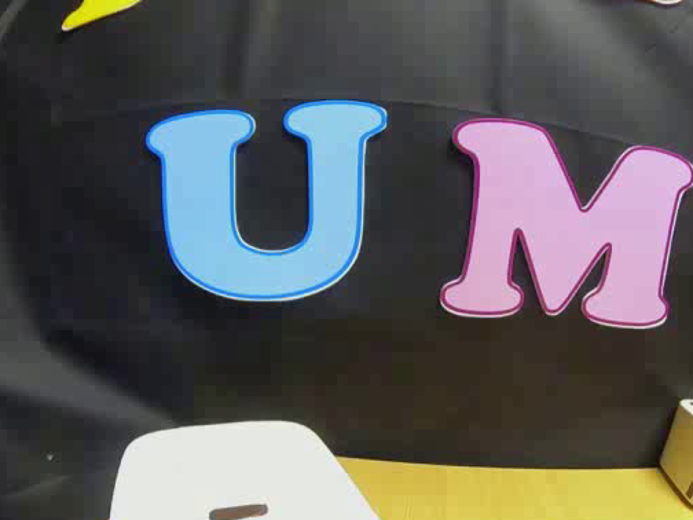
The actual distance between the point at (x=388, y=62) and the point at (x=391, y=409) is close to 22.8 inches.
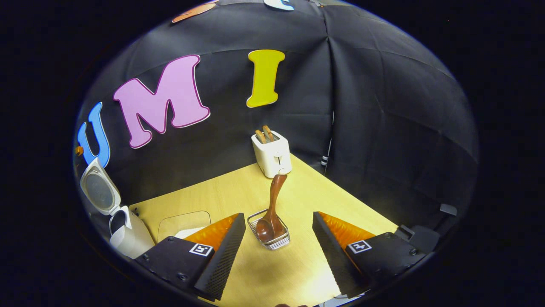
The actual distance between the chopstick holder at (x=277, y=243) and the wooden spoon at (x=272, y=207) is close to 4.6 inches.
